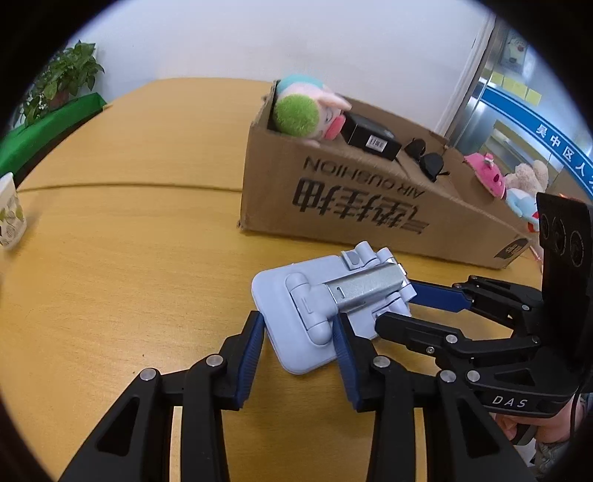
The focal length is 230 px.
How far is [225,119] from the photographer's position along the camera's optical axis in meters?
0.344

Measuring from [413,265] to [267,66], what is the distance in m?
0.893

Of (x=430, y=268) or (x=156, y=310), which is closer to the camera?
(x=156, y=310)

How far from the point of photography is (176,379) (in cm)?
6.8

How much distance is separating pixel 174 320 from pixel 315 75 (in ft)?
3.141

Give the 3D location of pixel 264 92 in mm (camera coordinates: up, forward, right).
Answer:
(487, 546, -99)

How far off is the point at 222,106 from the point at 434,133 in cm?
49.3

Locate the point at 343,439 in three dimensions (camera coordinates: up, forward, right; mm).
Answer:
(-113, 106, 29)

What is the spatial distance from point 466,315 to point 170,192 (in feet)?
1.112

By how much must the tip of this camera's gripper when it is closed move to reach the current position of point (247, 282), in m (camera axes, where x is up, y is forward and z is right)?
(0.016, 0.032, -0.037)

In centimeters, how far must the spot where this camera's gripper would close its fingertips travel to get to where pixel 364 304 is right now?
4.3

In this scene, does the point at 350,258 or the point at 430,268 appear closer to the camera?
the point at 350,258

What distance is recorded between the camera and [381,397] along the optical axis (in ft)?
0.202

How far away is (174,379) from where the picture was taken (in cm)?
6.8

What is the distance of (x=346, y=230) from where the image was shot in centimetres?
19.1

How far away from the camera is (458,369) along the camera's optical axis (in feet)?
0.248

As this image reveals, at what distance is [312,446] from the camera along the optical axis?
0.101m

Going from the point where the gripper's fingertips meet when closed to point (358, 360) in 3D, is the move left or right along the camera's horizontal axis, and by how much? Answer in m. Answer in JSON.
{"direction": "right", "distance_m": 0.024}

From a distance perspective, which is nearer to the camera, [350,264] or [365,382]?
[365,382]

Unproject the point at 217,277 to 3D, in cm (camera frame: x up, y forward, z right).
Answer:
(-1.5, 15.8, -5.9)

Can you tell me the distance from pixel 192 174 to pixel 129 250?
0.117 metres

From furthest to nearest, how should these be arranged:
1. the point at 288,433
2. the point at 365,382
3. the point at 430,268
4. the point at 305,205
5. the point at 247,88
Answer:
1. the point at 247,88
2. the point at 430,268
3. the point at 305,205
4. the point at 288,433
5. the point at 365,382

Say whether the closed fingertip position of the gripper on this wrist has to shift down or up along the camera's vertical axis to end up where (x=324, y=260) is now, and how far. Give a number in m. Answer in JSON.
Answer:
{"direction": "up", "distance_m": 0.032}

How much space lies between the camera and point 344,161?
134 millimetres

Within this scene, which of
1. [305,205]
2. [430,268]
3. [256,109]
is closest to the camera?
[305,205]

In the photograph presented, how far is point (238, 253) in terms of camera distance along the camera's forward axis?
0.580ft

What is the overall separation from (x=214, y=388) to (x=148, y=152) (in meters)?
0.308
